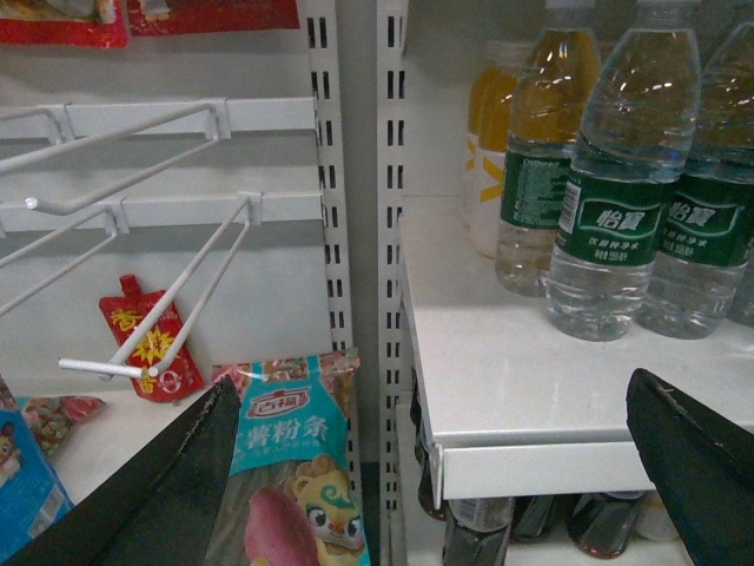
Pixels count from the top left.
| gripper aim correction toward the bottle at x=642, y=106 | Right by 13.5 cm, then up by 2.8 cm. |
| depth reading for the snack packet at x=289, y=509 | 44.4 cm. |
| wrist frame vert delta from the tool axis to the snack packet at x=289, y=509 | Down by 32.9 cm. |
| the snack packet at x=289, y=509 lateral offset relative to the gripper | Left by 10.2 cm. |
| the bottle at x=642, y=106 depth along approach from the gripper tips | 20.7 cm. |
